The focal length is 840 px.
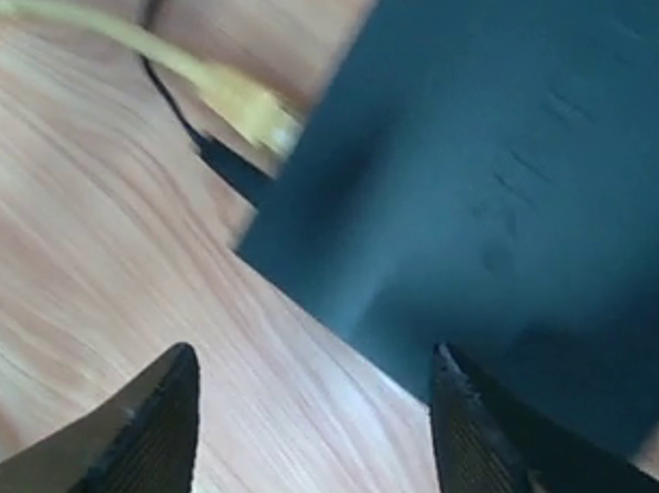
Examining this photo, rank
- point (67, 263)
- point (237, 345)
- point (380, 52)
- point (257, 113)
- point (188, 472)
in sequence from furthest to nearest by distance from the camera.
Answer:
point (67, 263) > point (237, 345) > point (257, 113) > point (380, 52) > point (188, 472)

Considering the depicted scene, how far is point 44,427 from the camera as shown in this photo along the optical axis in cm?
26.0

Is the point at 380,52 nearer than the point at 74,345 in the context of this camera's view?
Yes

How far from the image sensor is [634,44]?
15.8 centimetres

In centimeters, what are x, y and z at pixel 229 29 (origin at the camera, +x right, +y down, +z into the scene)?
(-2.7, -5.8, 22.4)

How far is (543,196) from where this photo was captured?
166mm

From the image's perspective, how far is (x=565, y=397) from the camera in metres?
0.166

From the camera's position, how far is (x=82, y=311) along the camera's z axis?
0.822 feet

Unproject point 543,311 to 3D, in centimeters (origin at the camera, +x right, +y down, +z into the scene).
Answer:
(4.3, 1.3, 16.7)

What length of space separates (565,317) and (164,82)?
13.0cm

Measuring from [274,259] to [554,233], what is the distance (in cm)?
6.3

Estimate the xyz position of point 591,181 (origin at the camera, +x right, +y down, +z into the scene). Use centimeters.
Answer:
(5.1, -1.2, 16.2)

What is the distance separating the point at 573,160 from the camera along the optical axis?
0.536ft

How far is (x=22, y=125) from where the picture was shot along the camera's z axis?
10.11 inches

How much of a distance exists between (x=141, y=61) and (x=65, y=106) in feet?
0.101

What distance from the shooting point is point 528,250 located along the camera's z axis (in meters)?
0.168

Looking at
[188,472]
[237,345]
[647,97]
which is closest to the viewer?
[188,472]

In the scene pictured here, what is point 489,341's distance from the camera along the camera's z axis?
0.172 metres

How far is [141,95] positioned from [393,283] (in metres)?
0.102

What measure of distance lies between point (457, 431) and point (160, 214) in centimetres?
13.7

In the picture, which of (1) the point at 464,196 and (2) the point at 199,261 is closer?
(1) the point at 464,196
